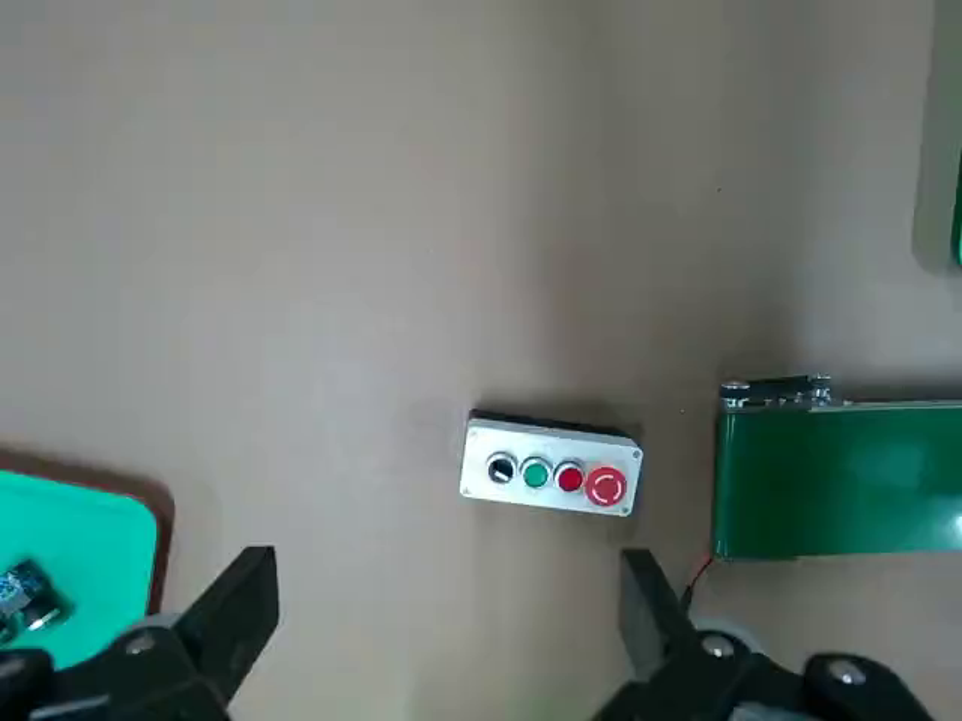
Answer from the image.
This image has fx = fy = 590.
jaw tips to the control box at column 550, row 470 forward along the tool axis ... 391 millimetres
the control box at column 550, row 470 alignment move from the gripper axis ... 66 millimetres to the right; 96 millimetres down
